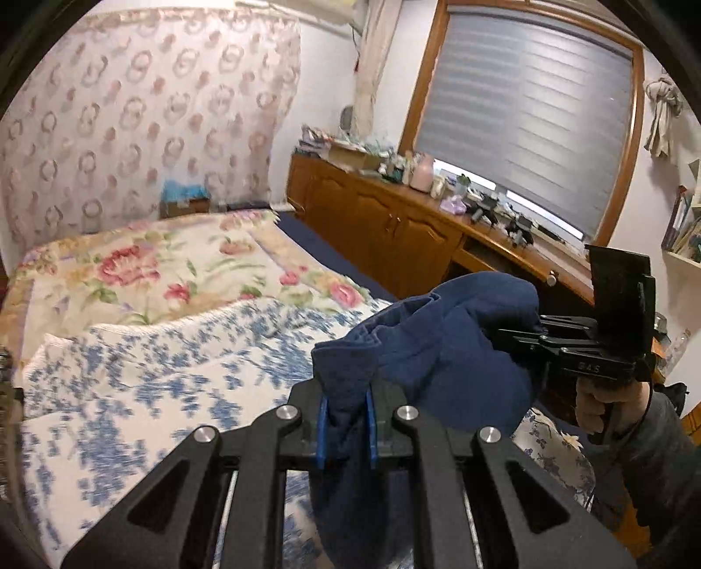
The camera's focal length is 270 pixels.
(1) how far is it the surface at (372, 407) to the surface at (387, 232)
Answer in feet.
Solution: Roughly 4.9ft in a straight line.
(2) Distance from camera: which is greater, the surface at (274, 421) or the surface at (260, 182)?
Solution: That would be the surface at (260, 182).
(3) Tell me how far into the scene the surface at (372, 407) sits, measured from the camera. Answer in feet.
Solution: It's 0.3ft away.
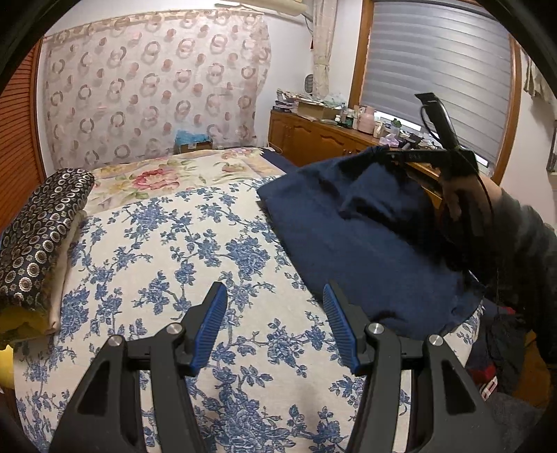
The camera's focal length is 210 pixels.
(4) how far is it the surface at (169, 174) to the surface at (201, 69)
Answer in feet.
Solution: Roughly 4.1ft in a straight line.
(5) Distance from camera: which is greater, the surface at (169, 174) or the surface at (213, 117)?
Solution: That would be the surface at (213, 117).
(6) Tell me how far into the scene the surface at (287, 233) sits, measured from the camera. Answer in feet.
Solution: It's 1.0ft away.
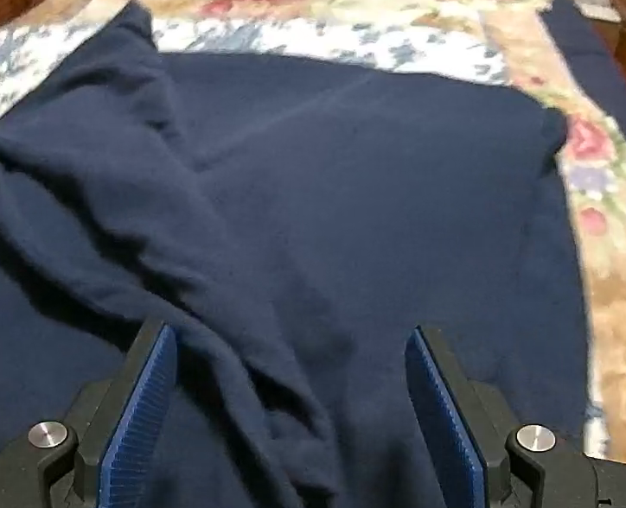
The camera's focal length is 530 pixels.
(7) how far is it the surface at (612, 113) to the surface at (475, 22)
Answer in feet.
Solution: Roughly 1.4ft in a straight line.
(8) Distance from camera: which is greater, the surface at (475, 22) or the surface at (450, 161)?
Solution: That would be the surface at (475, 22).
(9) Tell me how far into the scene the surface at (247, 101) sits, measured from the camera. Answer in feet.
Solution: It's 1.0ft away.
